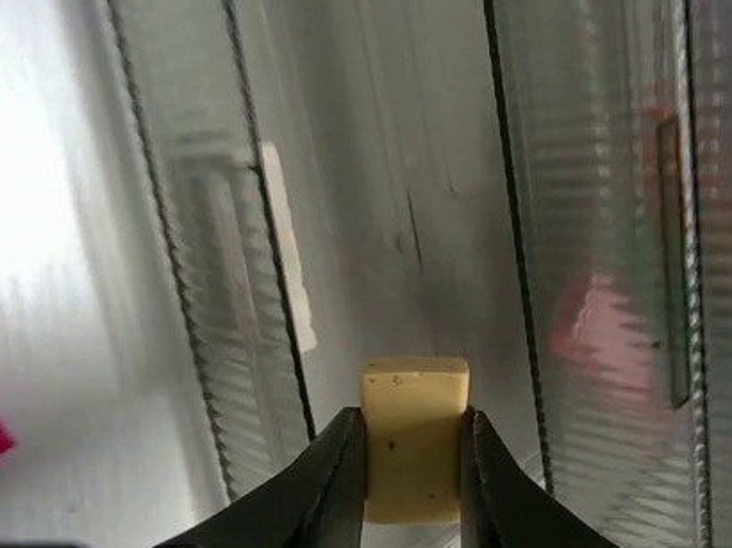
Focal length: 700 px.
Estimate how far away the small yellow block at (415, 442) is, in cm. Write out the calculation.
Physical size ≈ 3.4 cm
Opposite edges: (415, 357), (415, 523)
Size in the image = 523 − 357 = 166 px
Depth = focal length × physical size ÷ size in the image = 700 × 3.4 ÷ 166 = 14.3 cm
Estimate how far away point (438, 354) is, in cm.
25.9
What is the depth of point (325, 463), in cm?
11.0
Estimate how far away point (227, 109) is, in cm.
18.7
